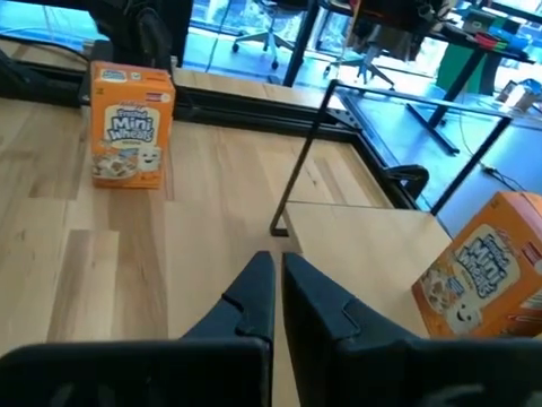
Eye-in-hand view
How far from the surface at (481, 129) is the surface at (447, 120) (m)? No need to be exact. Reply in plain English.
=> Straight-line distance, the surface at (447, 120) to the surface at (481, 129): 0.4 m.
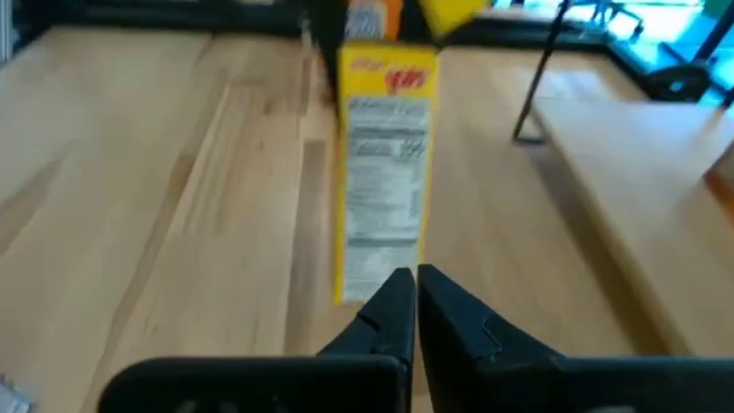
How far from the surface at (457, 110) is the surface at (41, 73) (m)? No need to be exact. Reply in plain English.
=> Straight-line distance, the surface at (41, 73) to the surface at (457, 110): 0.4 m.
